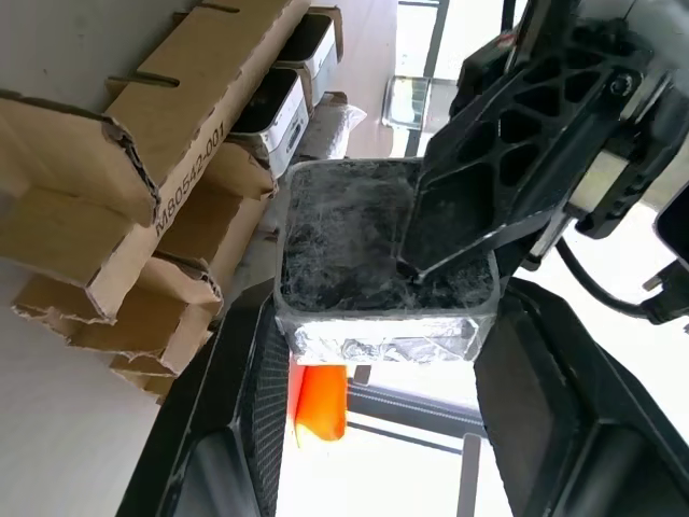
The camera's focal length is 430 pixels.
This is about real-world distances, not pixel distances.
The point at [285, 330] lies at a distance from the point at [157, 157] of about 3 inches.
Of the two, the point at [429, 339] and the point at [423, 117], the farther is the point at [423, 117].
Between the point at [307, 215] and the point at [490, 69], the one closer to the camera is the point at [307, 215].
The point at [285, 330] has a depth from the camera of 3 inches.
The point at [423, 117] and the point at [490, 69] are 20 inches apart.
